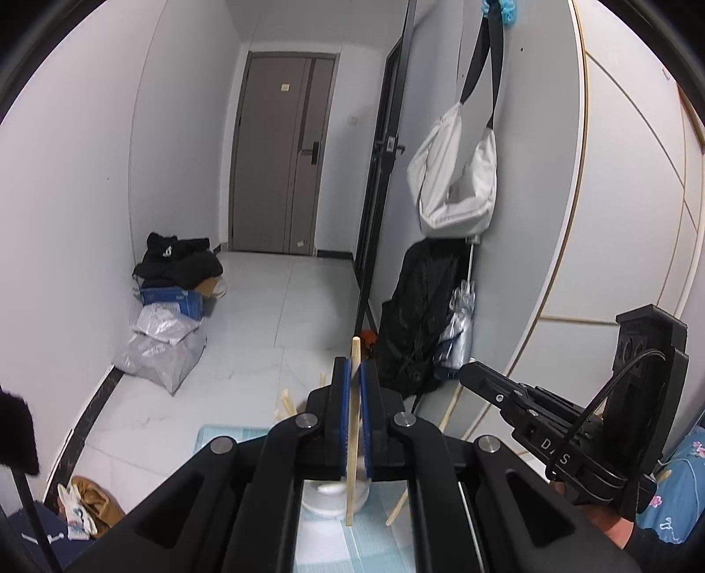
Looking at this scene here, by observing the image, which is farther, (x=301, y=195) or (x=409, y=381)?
(x=301, y=195)

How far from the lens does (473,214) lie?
1.567 ft

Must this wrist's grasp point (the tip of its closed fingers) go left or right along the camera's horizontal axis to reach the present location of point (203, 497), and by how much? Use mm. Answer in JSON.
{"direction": "left", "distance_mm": 35}

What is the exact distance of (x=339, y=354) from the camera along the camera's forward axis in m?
1.370

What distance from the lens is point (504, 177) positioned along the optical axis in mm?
464

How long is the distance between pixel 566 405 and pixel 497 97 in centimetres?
63.2

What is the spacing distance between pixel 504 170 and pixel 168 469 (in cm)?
126.5

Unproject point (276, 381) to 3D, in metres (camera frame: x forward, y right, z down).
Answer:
(1.124, -0.332, 0.356)

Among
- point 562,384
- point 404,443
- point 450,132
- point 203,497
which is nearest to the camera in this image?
point 203,497

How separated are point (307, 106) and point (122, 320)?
7.243ft

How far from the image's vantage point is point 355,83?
188.1 cm

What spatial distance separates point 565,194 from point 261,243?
2.594 metres

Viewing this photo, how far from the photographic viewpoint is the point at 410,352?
646 mm

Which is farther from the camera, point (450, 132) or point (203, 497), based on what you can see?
point (450, 132)

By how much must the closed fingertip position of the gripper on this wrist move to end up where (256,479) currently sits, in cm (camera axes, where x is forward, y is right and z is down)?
(-7.6, -2.3, 1.0)

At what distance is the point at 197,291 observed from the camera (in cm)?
122.6

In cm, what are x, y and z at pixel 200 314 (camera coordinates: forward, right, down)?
(134.6, -84.4, 7.7)

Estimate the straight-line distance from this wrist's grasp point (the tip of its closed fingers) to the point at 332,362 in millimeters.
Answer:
1213

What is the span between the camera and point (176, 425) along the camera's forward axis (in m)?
0.793

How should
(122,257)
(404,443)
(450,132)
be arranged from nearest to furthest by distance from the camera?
(404,443), (450,132), (122,257)

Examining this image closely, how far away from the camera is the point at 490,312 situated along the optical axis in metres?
0.532

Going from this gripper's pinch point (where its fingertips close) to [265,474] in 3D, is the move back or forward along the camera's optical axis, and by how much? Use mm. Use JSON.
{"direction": "back", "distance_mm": 74}

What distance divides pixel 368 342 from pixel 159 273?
3.517 ft

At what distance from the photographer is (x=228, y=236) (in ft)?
8.004

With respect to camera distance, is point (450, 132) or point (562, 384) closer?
point (450, 132)

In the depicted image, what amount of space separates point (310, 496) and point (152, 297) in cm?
125.9

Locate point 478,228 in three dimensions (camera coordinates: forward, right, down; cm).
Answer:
(50.9, 26.5, -15.0)
